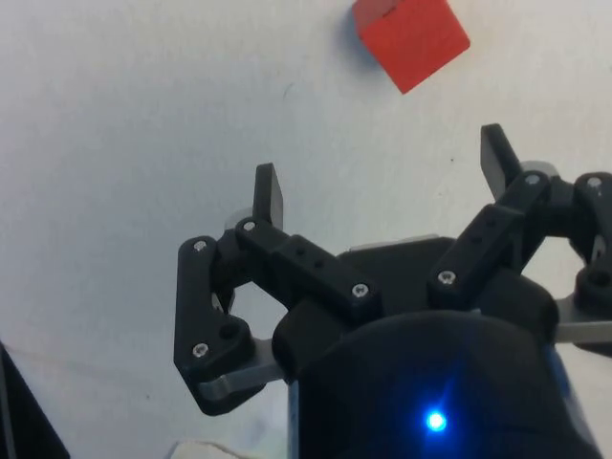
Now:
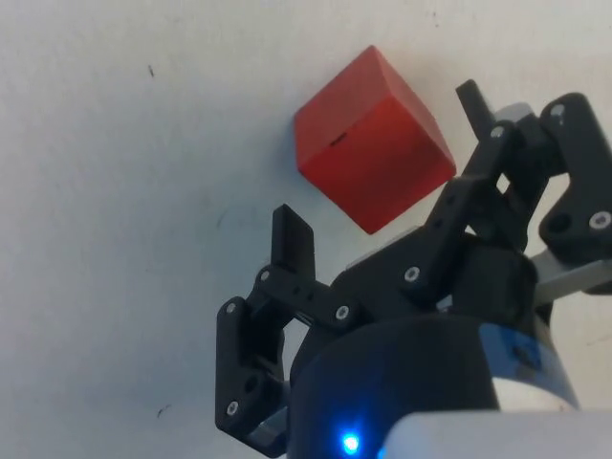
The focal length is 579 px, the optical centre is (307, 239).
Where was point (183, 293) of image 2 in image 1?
[250, 156]
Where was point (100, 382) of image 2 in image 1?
[176, 233]
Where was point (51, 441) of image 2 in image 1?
[128, 286]
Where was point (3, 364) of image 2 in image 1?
[102, 211]
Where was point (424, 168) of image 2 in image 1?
[447, 39]
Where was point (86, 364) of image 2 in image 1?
[167, 216]
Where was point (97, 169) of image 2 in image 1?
[201, 43]
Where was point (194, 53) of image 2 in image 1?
out of view
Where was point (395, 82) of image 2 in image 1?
out of view
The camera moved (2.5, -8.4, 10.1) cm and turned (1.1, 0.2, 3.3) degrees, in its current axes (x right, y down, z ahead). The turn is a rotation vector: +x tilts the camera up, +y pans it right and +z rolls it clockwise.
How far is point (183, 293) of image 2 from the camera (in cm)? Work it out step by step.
In image 1: (250, 156)
Lens distortion: small
Without the rotation = (250, 156) rotated by (-1.1, -0.2, -3.3) degrees = (244, 171)
Disparity in y = 171 − 293 = -122 px
Pixels from centre = 171 − 239 = -68 px
Depth = (focal length × move down − pixels from centre × move ahead) / disparity = (579 × (-8.4) − (-68) × 10.1) / (-122) = (-4863.6 − (-686.8)) / (-122) = -4176.8 / (-122) = 34.2 cm
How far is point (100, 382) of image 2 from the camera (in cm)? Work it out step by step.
In image 1: (176, 233)
Lens distortion: small
Without the rotation = (176, 233) rotated by (-1.1, -0.2, -3.3) degrees = (174, 252)
Disparity in y = 252 − 382 = -130 px
Pixels from centre = 252 − 239 = 13 px
Depth = (focal length × move down − pixels from centre × move ahead) / disparity = (579 × (-8.4) − 13 × 10.1) / (-130) = (-4863.6 − 131.3) / (-130) = -4994.9 / (-130) = 38.4 cm
